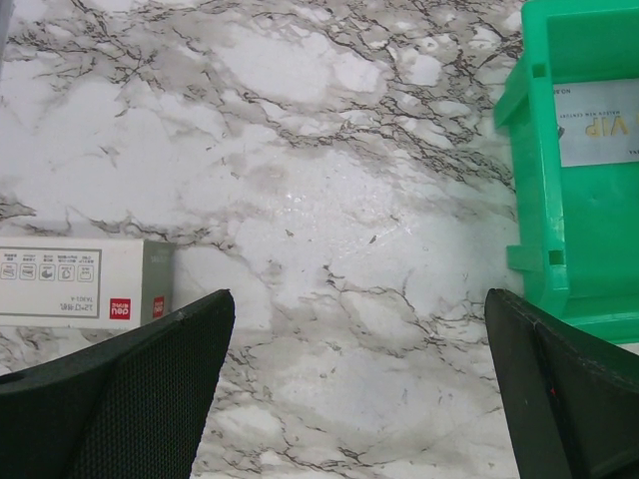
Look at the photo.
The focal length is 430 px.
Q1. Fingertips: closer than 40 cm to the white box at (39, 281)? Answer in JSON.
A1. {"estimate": true}

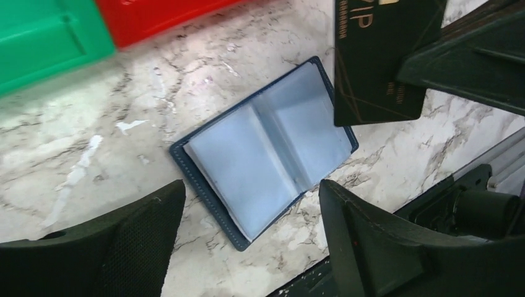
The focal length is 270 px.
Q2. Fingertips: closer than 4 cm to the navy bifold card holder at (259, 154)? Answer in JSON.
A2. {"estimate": false}

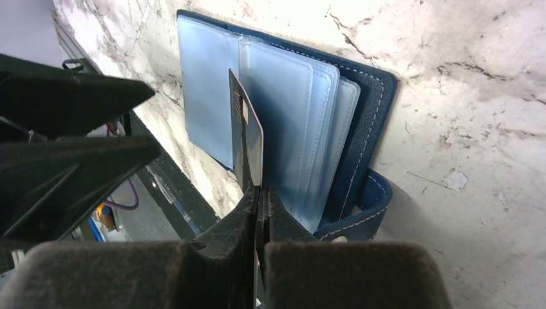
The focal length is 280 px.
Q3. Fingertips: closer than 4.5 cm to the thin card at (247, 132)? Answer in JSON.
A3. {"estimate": true}

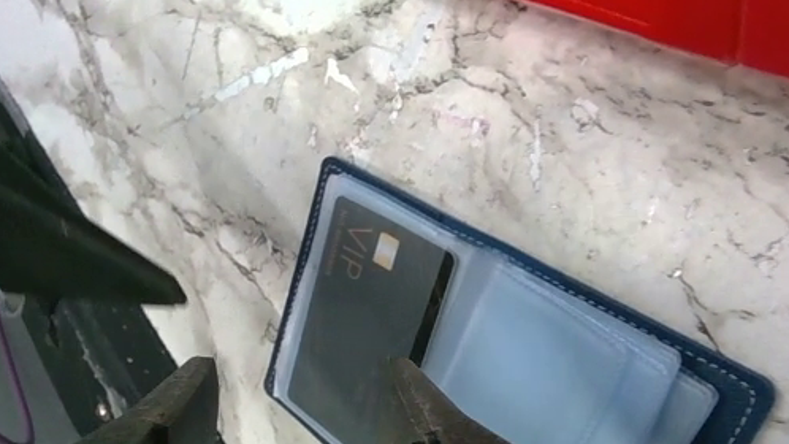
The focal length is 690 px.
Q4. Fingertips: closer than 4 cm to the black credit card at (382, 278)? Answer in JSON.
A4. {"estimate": false}

